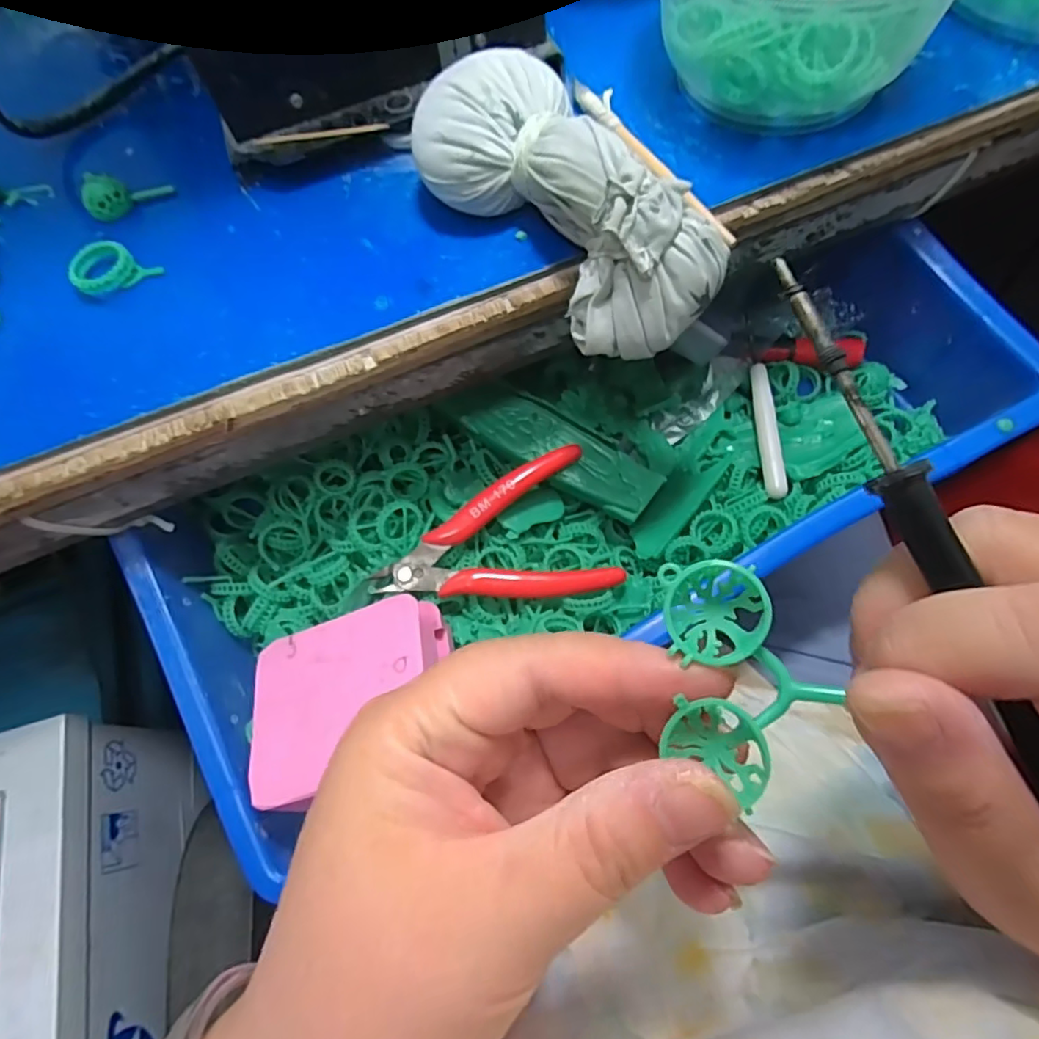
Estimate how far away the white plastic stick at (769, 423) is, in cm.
32.3
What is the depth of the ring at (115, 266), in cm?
24.9
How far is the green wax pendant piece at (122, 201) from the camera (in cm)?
26.8
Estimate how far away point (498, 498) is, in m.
0.29
